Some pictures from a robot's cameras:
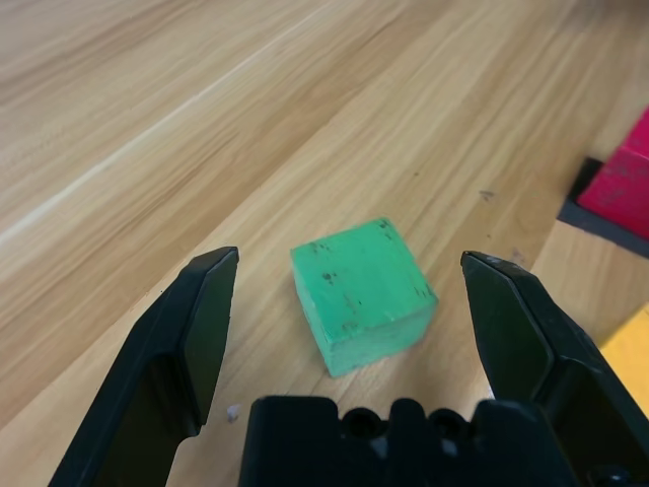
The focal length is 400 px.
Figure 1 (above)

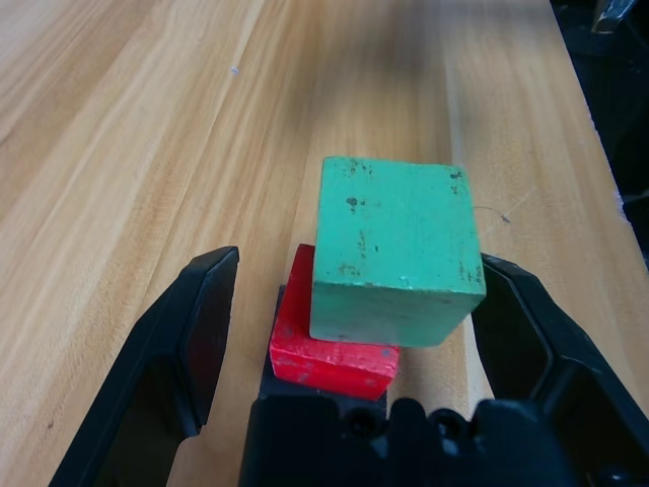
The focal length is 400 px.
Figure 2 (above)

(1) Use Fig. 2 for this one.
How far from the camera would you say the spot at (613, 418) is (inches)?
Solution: 2.6
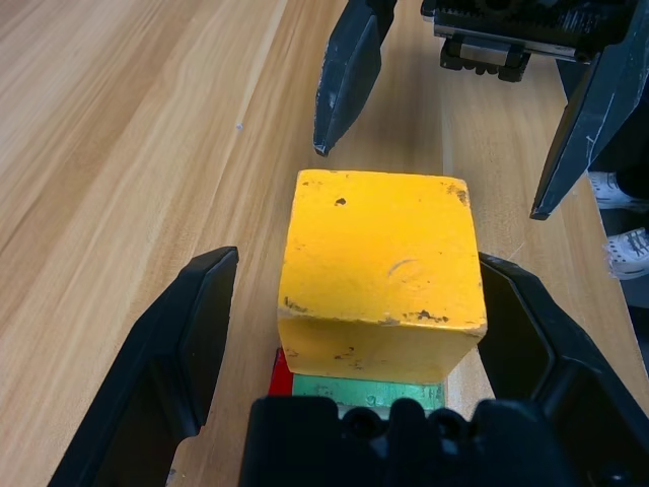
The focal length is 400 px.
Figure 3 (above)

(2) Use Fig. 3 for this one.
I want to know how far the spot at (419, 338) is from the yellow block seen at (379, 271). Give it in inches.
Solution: 0.6
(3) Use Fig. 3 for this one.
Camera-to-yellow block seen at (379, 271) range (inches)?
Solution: 3.3
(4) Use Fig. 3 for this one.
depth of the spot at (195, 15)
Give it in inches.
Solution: 14.4
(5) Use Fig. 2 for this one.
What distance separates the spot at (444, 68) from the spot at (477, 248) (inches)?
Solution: 8.6
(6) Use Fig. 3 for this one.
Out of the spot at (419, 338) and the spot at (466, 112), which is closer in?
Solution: spot at (419, 338)
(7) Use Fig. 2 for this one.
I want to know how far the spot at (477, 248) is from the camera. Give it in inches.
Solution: 3.9
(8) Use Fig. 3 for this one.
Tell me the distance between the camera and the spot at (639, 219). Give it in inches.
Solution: 40.3
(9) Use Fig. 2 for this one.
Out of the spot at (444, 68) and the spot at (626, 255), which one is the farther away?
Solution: spot at (444, 68)
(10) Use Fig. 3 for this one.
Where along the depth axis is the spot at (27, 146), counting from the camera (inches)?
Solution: 10.8
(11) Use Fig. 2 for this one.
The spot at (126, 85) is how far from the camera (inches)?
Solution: 9.9
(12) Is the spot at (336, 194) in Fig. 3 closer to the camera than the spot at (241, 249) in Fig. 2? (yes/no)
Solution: Yes
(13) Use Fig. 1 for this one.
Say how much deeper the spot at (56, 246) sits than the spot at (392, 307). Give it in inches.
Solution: 2.6
